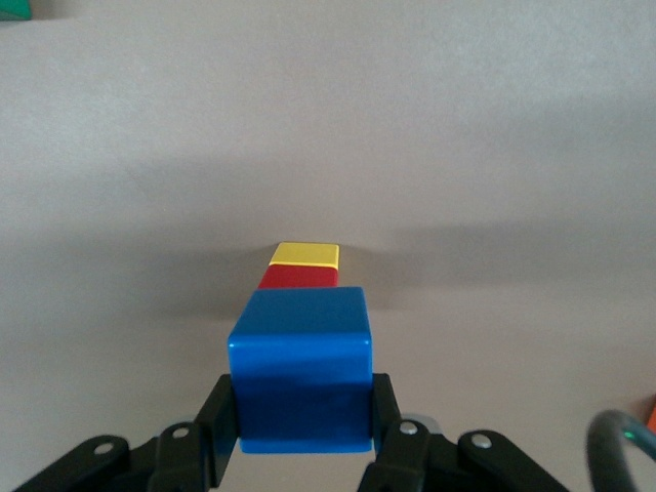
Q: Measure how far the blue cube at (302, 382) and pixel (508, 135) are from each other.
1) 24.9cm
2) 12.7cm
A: 1
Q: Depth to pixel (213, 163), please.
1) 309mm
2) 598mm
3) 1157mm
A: 1
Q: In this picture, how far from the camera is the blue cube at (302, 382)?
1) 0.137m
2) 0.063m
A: 1
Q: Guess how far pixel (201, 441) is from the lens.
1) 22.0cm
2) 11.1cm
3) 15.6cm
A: 2
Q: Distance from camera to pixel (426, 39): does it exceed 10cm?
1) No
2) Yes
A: 2
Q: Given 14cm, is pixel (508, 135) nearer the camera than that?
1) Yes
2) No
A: 2
